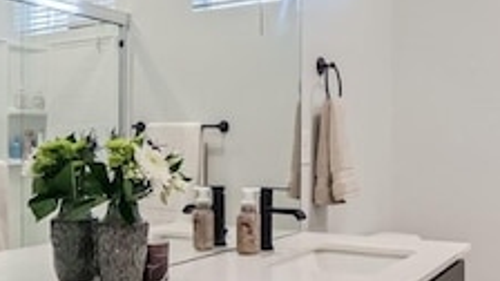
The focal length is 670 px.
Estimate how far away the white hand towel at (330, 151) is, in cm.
239.8
